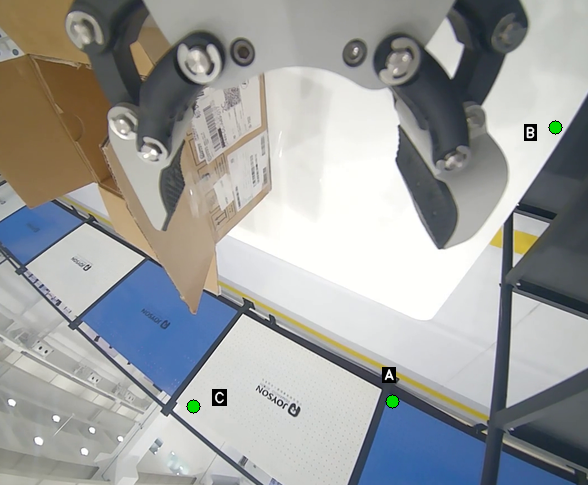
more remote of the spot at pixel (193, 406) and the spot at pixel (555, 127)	The spot at pixel (193, 406).
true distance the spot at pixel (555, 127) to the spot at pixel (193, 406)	2.6 meters.
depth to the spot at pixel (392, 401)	2.1 meters.
